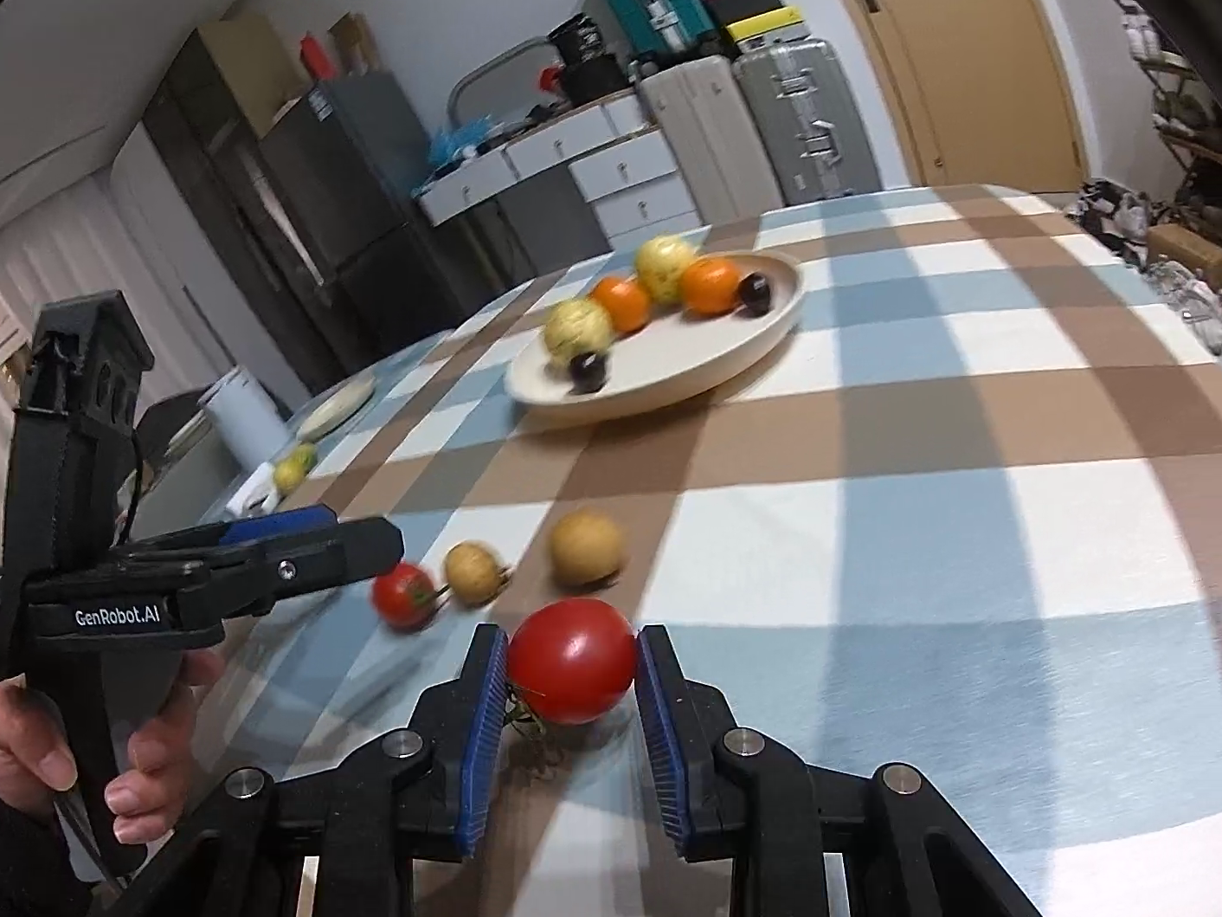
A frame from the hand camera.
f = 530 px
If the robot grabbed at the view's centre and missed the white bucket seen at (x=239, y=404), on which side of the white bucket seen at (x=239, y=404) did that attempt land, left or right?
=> right
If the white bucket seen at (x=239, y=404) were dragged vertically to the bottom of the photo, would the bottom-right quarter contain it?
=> no
